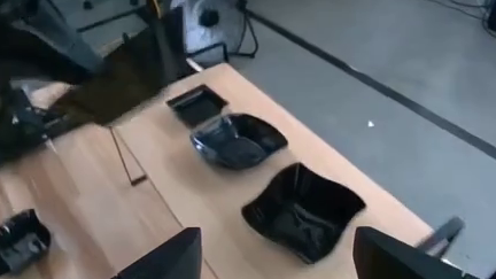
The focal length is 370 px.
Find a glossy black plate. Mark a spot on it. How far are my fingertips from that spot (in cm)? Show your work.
Where the fingertips would meet: at (284, 240), depth ≈ 10.9 cm
Glossy black plate: at (301, 212), depth ≈ 36.4 cm
Ahead = object depth - fingertip depth = 36.4 - 10.9 = 25.5 cm
Right of the fingertips ≈ 4.2 cm
Down from the fingertips ≈ 1.7 cm
Straight-line distance = sqrt(ahead^2 + right^2 + down^2) = sqrt(25.5^2 + 4.2^2 + 1.7^2) = 25.9 cm
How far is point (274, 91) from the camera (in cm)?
218.6
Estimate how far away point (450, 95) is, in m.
2.052
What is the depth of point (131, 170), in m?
0.640
